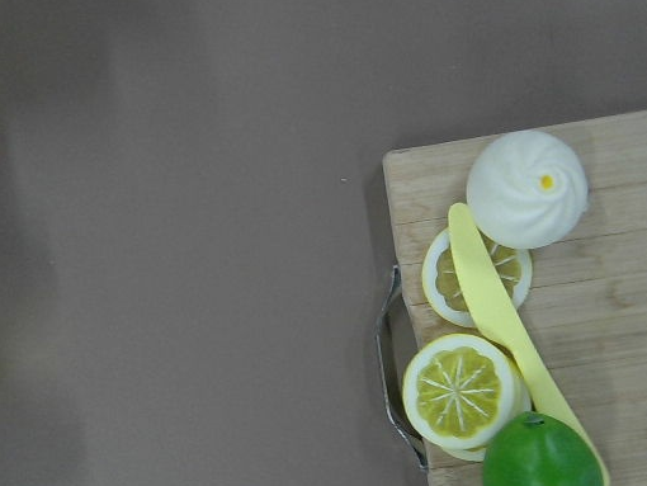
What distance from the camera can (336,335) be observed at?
0.33m

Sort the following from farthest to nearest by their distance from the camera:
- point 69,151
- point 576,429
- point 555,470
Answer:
point 69,151 > point 576,429 > point 555,470

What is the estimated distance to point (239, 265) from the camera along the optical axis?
335 millimetres

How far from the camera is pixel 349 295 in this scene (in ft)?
1.09

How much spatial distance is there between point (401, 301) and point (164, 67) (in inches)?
7.49

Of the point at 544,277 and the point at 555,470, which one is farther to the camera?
the point at 544,277

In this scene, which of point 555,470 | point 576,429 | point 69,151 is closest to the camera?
point 555,470

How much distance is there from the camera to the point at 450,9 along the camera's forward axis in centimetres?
34.0

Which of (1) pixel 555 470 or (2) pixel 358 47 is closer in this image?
(1) pixel 555 470

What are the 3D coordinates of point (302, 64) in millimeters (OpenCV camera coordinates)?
(-12, -102, 340)

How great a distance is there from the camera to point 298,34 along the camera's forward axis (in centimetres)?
34.1

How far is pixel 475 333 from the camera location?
313mm

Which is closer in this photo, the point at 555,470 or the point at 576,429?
the point at 555,470

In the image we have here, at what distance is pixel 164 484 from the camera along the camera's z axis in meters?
0.33

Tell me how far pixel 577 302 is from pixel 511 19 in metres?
0.16

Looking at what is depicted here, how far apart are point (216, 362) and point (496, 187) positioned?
7.04 inches

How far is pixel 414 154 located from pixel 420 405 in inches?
5.23

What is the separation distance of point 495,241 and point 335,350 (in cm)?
10.6

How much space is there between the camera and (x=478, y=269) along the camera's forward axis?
309mm

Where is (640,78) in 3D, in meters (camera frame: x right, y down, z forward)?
(0.179, -0.093, 0.336)

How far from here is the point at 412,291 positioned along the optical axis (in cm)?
31.8

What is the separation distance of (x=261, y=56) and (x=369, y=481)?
24.9 centimetres

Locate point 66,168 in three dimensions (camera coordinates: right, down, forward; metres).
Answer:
(-0.148, -0.043, 0.339)
